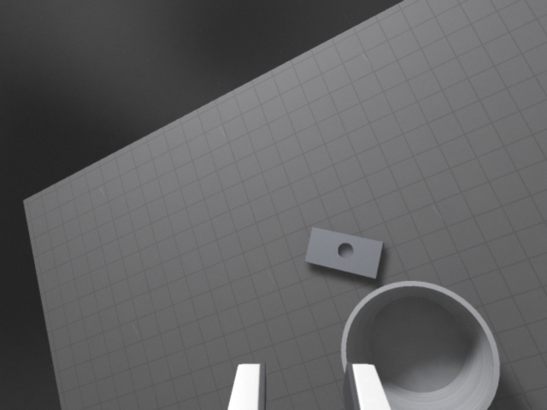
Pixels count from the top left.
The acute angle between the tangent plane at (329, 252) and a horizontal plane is 0 deg.
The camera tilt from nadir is 21 deg.
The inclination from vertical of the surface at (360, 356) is 12 deg.
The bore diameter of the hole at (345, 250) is 1.9cm.
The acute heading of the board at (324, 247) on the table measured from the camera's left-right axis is 14 deg.
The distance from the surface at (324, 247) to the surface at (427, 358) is 16.6cm.
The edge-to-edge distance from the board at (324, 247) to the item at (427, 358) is 2.2cm.
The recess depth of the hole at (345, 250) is 0.9cm.
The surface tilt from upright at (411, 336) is 90 deg.
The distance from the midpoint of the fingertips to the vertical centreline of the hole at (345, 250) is 7.1cm.
